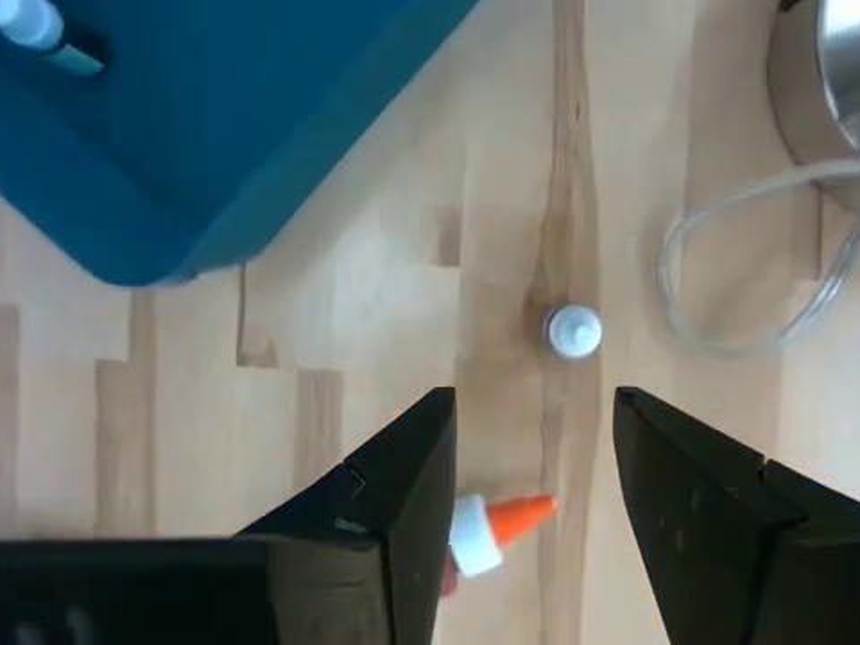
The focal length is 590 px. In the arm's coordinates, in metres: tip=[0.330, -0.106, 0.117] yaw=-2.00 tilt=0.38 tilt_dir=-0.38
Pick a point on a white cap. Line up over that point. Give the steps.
White cap: pixel (572, 325)
Where the gripper would land: (524, 372)
Error right in the picture ~ 0.015 m
Error up in the picture ~ 0.019 m
Picture right, in the arm's axes = (cos(yaw), sin(yaw)) = (cos(-2.00), sin(-2.00)) = (-0.416, -0.909)
Picture up, in the arm's axes = (-sin(yaw), cos(yaw)) = (0.909, -0.416)
Move = error right * picture right + error up * picture up = 0.015 * (-0.416, -0.909) + 0.019 * (0.909, -0.416) = (0.011, -0.022) m
Goal = tip + move = (0.330, -0.106) + (0.011, -0.022) = (0.341, -0.128) m
Length of the move = sqrt(0.011**2 + (-0.022)**2) = 0.025 m
Lined up to begin with (within 0.02 m)? 0.025 >= 0.02, so no
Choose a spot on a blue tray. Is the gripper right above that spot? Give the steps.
Blue tray: pixel (158, 160)
Where the gripper would land: (524, 372)
Error right in the picture ~ -0.145 m
Error up in the picture ~ 0.083 m
Picture right, in the arm's axes = (cos(yaw), sin(yaw)) = (cos(-2.00), sin(-2.00)) = (-0.416, -0.909)
Picture up, in the arm's axes = (-sin(yaw), cos(yaw)) = (0.909, -0.416)
Move = error right * picture right + error up * picture up = -0.145 * (-0.416, -0.909) + 0.083 * (0.909, -0.416) = (0.136, 0.097) m
Goal = tip + move = (0.330, -0.106) + (0.136, 0.097) = (0.466, -0.009) m
Length of the move = sqrt(0.136**2 + 0.097**2) = 0.167 m
Lined up (within 0.02 m)? 0.167 >= 0.02, so no
